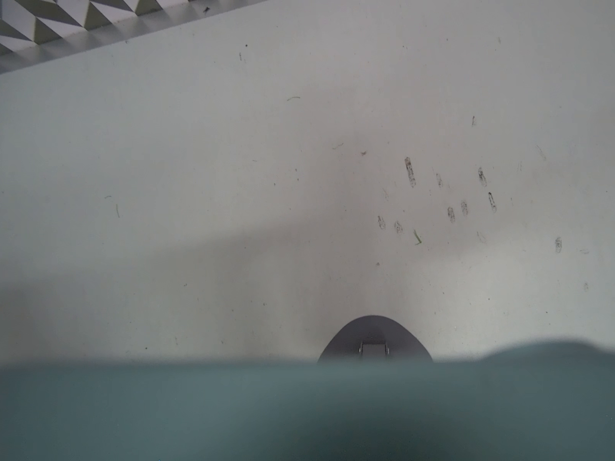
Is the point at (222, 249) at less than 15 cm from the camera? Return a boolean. false
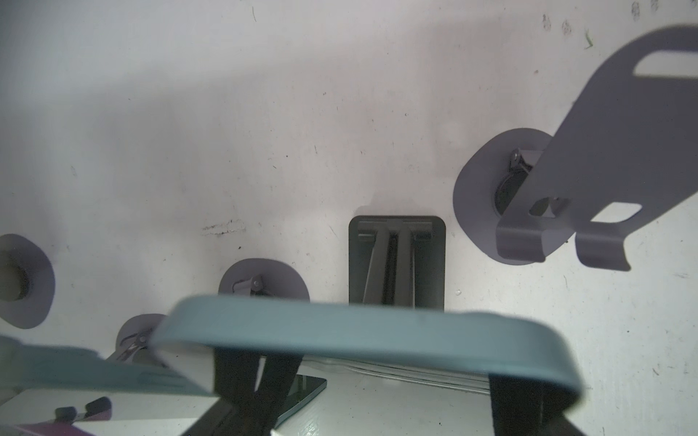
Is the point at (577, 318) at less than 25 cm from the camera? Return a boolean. true
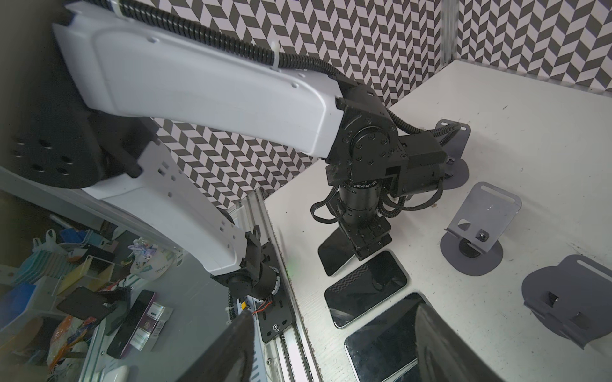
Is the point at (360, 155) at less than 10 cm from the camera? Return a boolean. false
